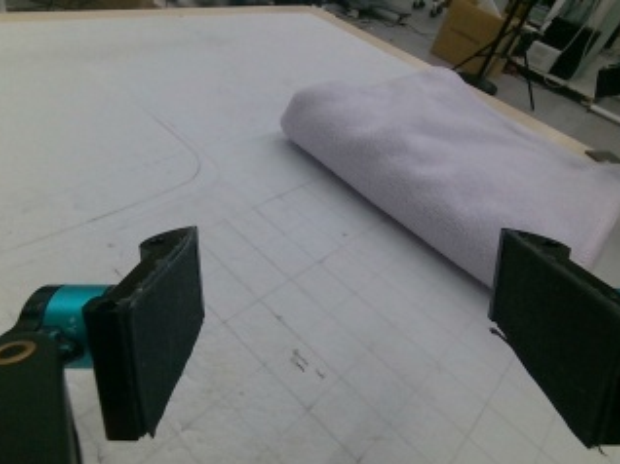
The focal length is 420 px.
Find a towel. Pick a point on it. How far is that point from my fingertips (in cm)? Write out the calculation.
Where the fingertips would meet: at (345, 257), depth ~ 11.2 cm
Towel: at (459, 166), depth ~ 24.0 cm
Ahead = object depth - fingertip depth = 24.0 - 11.2 = 12.8 cm
Right of the fingertips ~ 7.7 cm
Down from the fingertips ~ -4.4 cm
Distance = sqrt(ahead**2 + right**2 + down**2) = sqrt(12.8**2 + 7.7**2 + (-4.4)**2) = 15.6 cm
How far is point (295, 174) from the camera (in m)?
0.26
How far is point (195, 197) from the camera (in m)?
0.22
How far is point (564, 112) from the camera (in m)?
2.59
